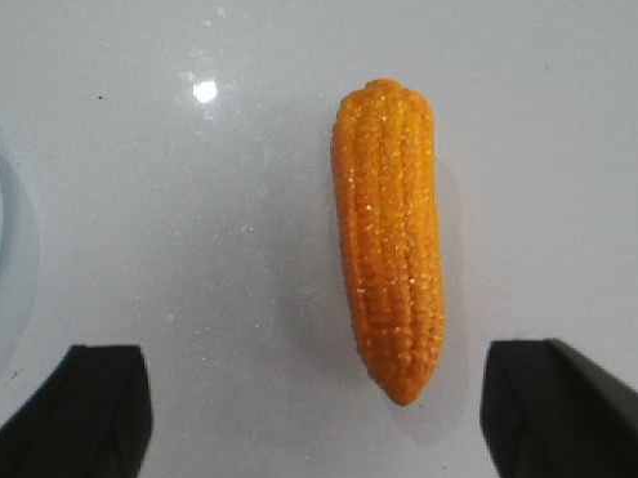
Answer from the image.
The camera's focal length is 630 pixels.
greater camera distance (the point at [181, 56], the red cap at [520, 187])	Red cap not visible
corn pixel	[389, 254]
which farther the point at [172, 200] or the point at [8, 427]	point at [172, 200]
